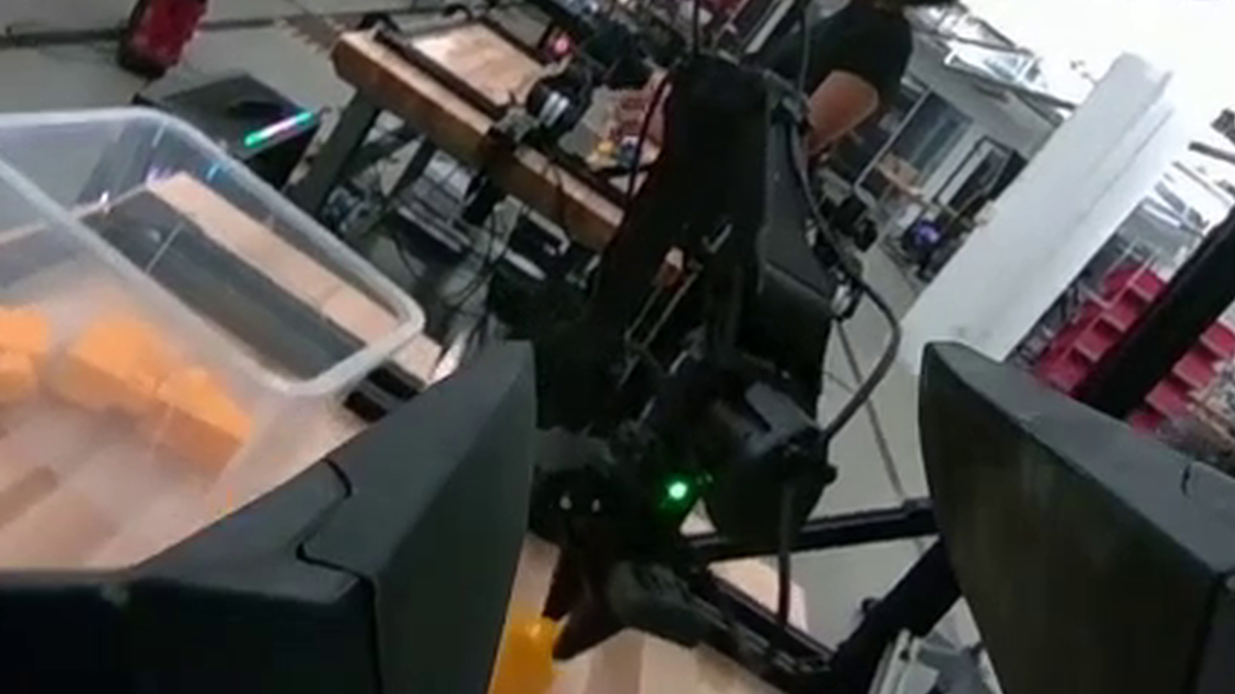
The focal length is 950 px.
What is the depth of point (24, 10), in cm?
300.9
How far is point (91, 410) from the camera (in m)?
0.528
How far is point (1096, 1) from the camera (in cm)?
503.9
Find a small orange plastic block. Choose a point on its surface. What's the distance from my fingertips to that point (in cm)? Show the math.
Where the fingertips would meet: at (738, 390), depth ≈ 11.0 cm
Small orange plastic block: at (201, 422), depth ≈ 51.2 cm
Ahead = object depth - fingertip depth = 51.2 - 11.0 = 40.2 cm
Right of the fingertips ≈ -25.6 cm
Down from the fingertips ≈ 8.9 cm
Total distance = sqrt(ahead^2 + right^2 + down^2) = sqrt(40.2^2 + (-25.6)^2 + 8.9^2) = 48.5 cm
